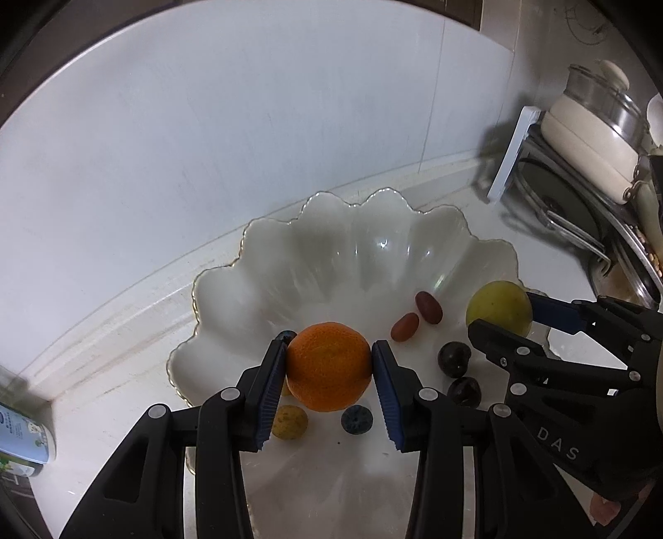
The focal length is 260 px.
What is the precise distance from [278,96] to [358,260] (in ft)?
0.505

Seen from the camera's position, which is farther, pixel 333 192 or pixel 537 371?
pixel 333 192

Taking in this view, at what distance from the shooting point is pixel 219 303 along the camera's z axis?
0.175 m

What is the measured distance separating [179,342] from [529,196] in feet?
1.526

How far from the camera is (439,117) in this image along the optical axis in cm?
22.5

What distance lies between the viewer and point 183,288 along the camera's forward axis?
7.87 inches

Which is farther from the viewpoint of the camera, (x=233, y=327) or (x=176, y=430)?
(x=233, y=327)

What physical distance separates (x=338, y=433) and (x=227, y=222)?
189mm

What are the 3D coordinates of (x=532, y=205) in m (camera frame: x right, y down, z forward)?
(0.284, -0.107, 0.258)

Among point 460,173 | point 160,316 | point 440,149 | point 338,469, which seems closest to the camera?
point 338,469

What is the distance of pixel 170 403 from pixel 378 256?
0.237m

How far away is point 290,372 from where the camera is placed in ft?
0.362

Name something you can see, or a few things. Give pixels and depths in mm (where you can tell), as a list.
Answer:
- blueberry (357, 419): 160 mm
- scalloped white bowl (265, 232): 198 mm
- lid (608, 98)
- small yellow fruit (289, 422): 153 mm

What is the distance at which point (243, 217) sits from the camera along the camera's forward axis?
0.662 feet

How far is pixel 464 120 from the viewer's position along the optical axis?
245 millimetres

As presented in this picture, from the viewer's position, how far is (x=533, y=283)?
0.807 ft

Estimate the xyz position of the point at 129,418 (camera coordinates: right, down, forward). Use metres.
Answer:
(-0.196, 0.134, 0.165)

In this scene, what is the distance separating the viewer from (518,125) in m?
0.200
